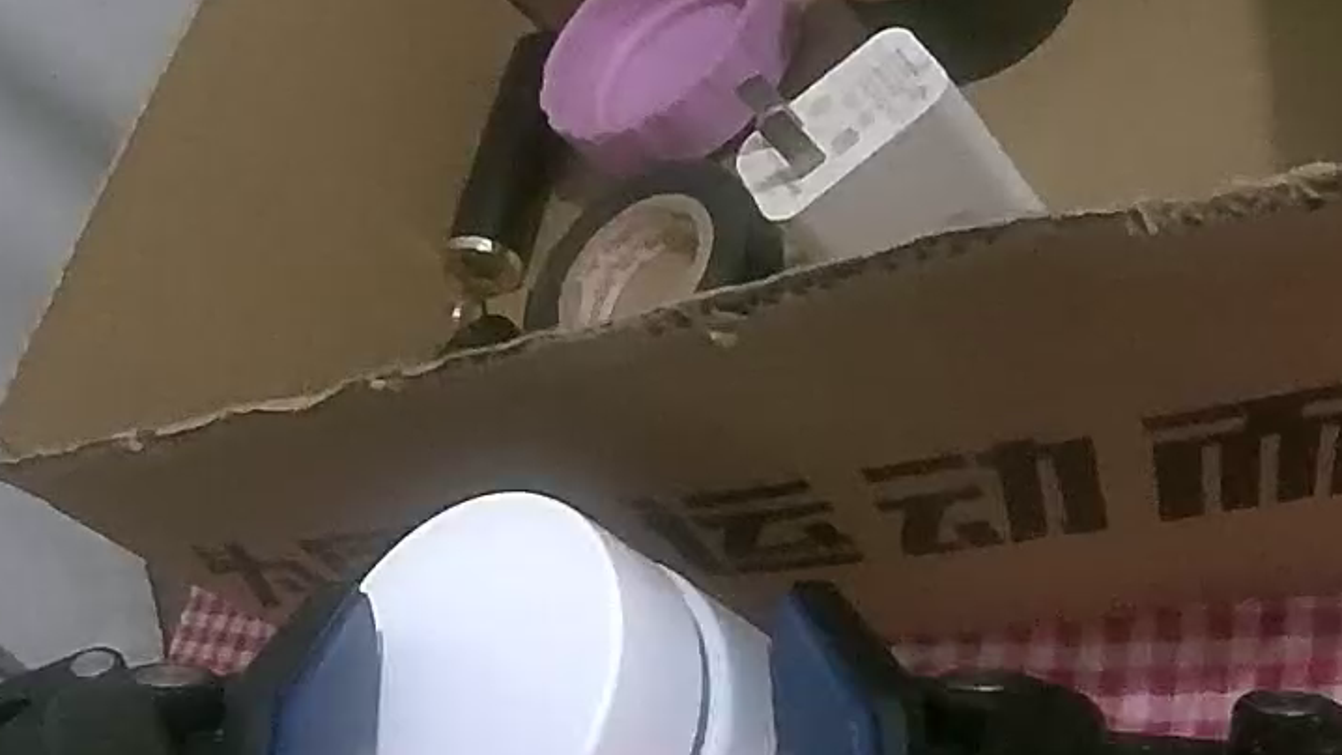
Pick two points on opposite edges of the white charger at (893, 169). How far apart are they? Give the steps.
Physical size: about 4.2 cm
Endpoints: (787, 246), (974, 113)
Size in the image = sqrt((974 - 787)^2 + (246 - 113)^2) = 229 px
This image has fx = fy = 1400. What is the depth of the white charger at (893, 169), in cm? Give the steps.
Depth = focal length * physical size / size in the image = 1400 * 4.2 / 229 = 25.7 cm
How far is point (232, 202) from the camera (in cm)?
32.8
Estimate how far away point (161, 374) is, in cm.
30.3
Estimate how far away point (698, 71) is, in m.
0.366
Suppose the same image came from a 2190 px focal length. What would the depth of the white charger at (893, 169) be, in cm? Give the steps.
Depth = focal length * physical size / size in the image = 2190 * 4.2 / 229 = 40.2 cm
